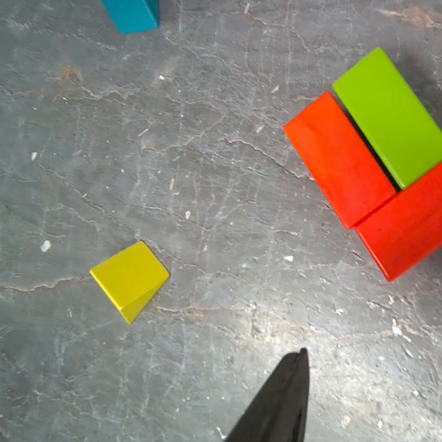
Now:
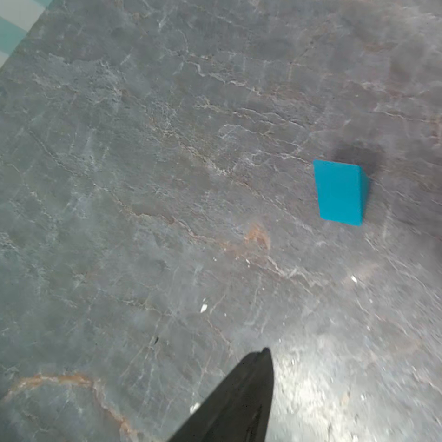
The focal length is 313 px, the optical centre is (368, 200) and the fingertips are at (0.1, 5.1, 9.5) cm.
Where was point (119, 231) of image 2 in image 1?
out of view
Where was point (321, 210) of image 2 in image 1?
[119, 26]
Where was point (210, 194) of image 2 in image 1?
[18, 51]
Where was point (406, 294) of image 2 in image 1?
[209, 73]
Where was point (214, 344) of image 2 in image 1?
[50, 184]
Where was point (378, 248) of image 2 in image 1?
[177, 42]
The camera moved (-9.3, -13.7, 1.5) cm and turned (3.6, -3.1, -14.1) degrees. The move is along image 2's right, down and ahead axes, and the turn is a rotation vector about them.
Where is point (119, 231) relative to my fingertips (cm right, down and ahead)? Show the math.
In image 1: out of view, so can't triangulate
Depth by eye ≈ 23.5 cm
Right of the camera = (x - centre x) * depth / focal length = (119 - 368) * 23.5 / 313 = -18.7 cm
Down from the camera = (y - centre y) * depth / focal length = (231 - 200) * 23.5 / 313 = 2.3 cm
From the fingertips = (right, down, depth) - fingertips = (-18.7, 2.3, 23.5) - (0.1, 5.1, 9.5) = (-18.8, -2.8, 14.0) cm
Is that point where the fingertips would close? no
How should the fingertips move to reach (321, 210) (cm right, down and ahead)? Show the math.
In image 1: (119, 26)
Lens distortion: small
With the camera's turn undone = (119, 26) rotated by (-3.6, 3.1, 14.1) degrees = (197, 8)
Shift in y = 8 - 210 = -202 px
Pixels from centre = 8 - 200 = -192 px
Depth = (focal length * move down - pixels from centre * move ahead) / shift = (313 * (-13.7) - (-192) * 1.5) / (-202) = (-4288.1 - (-288)) / (-202) = -4000.1 / (-202) = 19.8 cm
Right of the camera = (x - centre x) * depth / focal length = (321 - 368) * 19.8 / 313 = -3.0 cm
Down from the camera = (y - centre y) * depth / focal length = (210 - 200) * 19.8 / 313 = 0.6 cm
From the fingertips = (right, down, depth) - fingertips = (-3.0, 0.6, 19.8) - (0.1, 5.1, 9.5) = (-3.1, -4.5, 10.3) cm
Is that point where the fingertips would close? no
